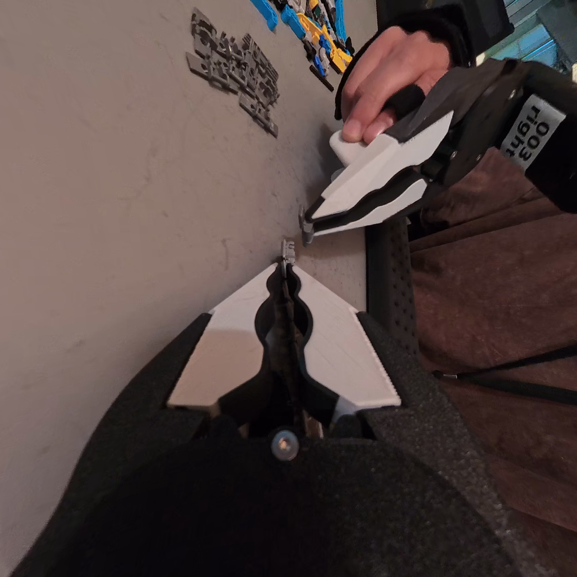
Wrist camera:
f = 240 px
more distant of the surface at (27, 52) / the surface at (439, 127): the surface at (439, 127)
distance camera to the surface at (484, 366): 0.309 m
depth margin the surface at (547, 22) over the surface at (94, 537): 4.193 m
Distance (the surface at (27, 52), the single grey track link at (306, 229)): 0.143 m
depth diff the surface at (570, 72) - the surface at (257, 419): 3.747 m
lens-to-single grey track link at (306, 229) distance: 0.154 m
